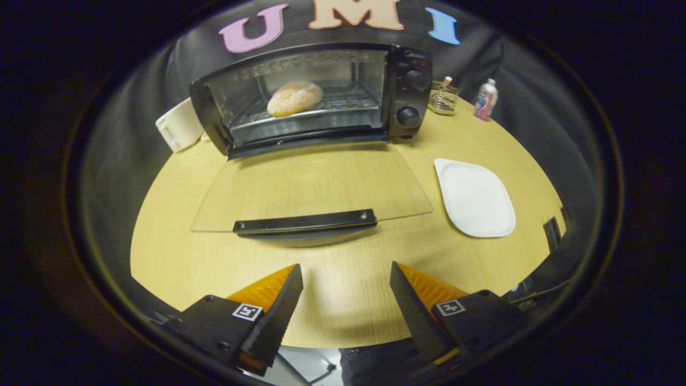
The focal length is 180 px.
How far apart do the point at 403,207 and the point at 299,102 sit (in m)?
0.203

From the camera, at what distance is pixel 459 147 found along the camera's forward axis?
29.1 centimetres

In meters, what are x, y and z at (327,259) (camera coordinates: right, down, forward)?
(-0.020, 0.068, 0.166)

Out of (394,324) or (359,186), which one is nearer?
(394,324)

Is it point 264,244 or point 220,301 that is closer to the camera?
point 220,301

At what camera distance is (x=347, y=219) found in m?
0.152

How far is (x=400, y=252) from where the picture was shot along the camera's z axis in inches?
6.72

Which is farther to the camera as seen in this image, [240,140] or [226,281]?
[240,140]

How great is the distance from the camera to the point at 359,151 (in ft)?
0.870

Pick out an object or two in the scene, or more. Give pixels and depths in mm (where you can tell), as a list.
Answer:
- black handle (304, 221): 150 mm
- wooden table (171, 252)
- small bottle (485, 100)
- black toaster oven (407, 86): 179 mm
- round bread roll (295, 98): 181 mm
- small glass jar (442, 97)

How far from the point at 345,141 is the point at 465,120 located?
41.8cm

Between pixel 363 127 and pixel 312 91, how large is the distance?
101 millimetres

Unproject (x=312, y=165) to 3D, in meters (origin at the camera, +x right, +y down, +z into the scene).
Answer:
(-0.050, -0.056, 0.244)

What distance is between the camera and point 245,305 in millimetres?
64

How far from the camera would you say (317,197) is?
0.211m

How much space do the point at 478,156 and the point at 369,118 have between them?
24.2 cm

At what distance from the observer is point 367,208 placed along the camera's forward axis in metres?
0.203

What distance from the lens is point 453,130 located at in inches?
13.21
